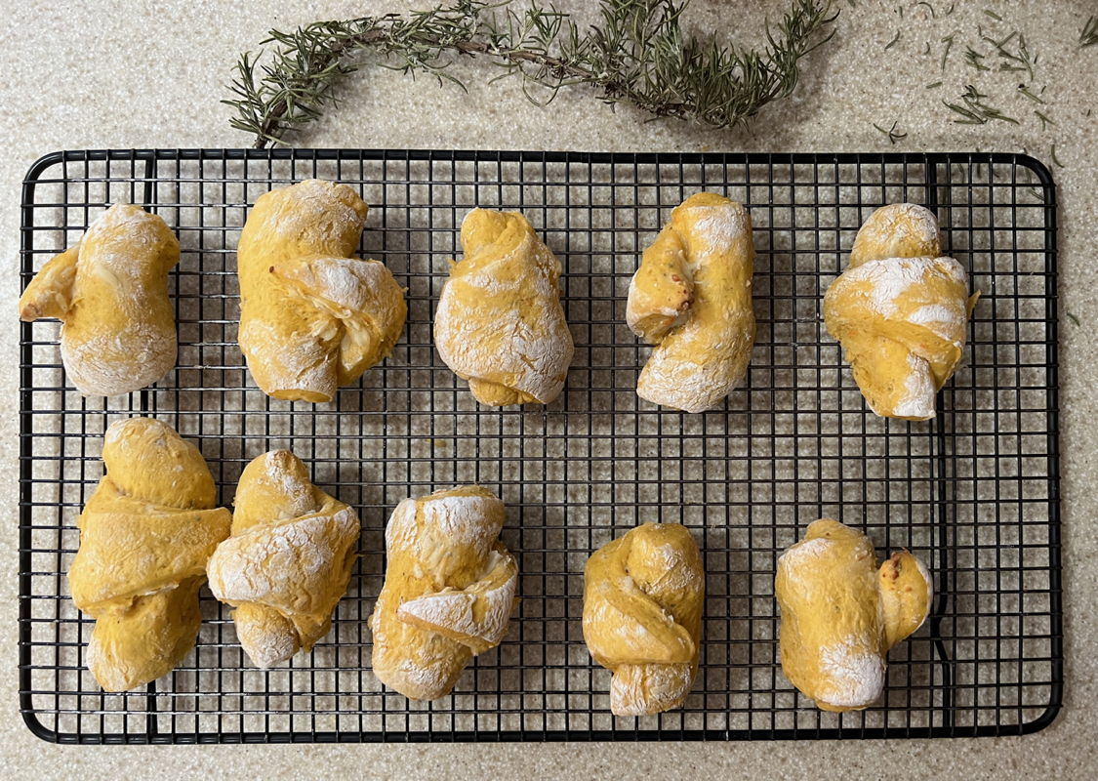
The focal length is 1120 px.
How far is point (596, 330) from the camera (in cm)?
48.1
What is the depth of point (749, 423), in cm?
47.9
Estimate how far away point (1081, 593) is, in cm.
48.7
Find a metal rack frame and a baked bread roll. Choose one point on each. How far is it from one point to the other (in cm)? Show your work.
Metal rack frame: pixel (588, 449), depth ≈ 48.0 cm
Baked bread roll: pixel (145, 552), depth ≈ 43.6 cm
Offset in the image plane ≈ 17.8 cm
Depth offset = 48.0 - 43.6 = 4.4 cm
Straight-line distance = √(offset in the image plane² + depth offset²) = √(17.8² + 4.4²) = 18.3 cm
